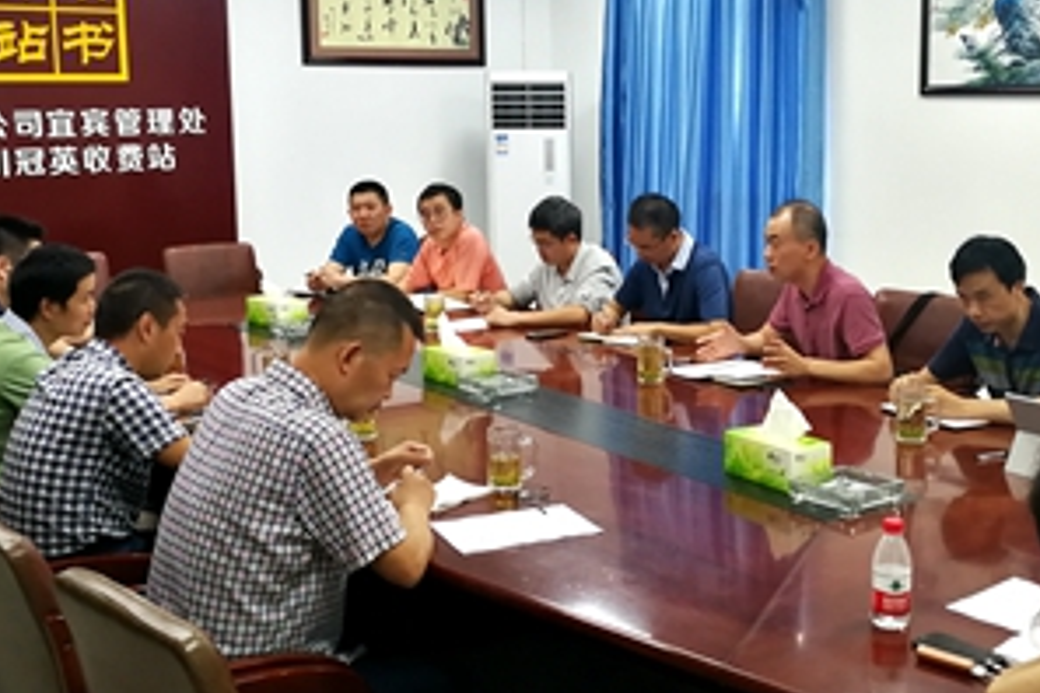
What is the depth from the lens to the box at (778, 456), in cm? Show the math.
Opposite edges: (723, 452), (833, 470)
Actual size across the line of sight ≈ 24.7 cm
Size in the image = sqrt((833 - 723)^2 + (470 - 452)^2) = 111 px
Focal length ≈ 1390 px
Distance = focal length * actual size / size in the image = 1390 * 24.7 / 111 = 309.3 cm
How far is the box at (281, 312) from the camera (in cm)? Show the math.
Opposite edges: (245, 312), (309, 312)
Actual size across the line of sight ≈ 23.5 cm
Size in the image = 309 - 245 = 64 px
Distance = focal length * actual size / size in the image = 1390 * 23.5 / 64 = 510.4 cm
